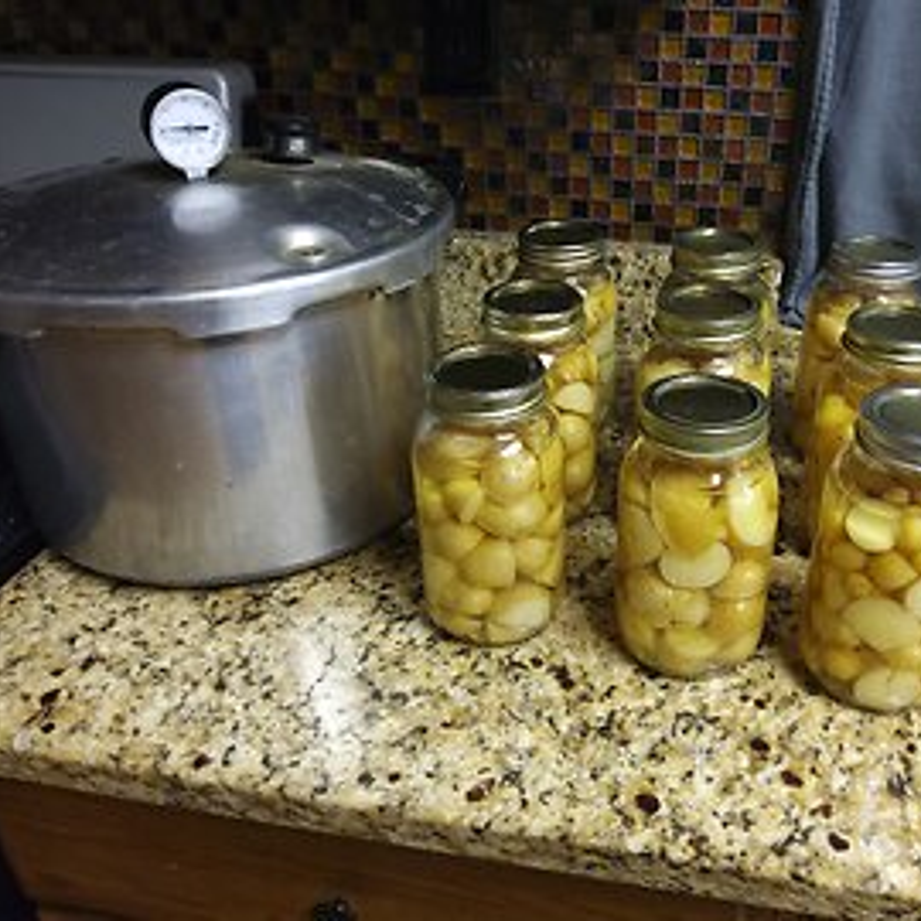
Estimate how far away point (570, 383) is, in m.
0.723
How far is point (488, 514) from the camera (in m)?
0.614
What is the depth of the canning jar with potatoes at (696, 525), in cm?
58.7
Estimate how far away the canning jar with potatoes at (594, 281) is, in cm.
81.8
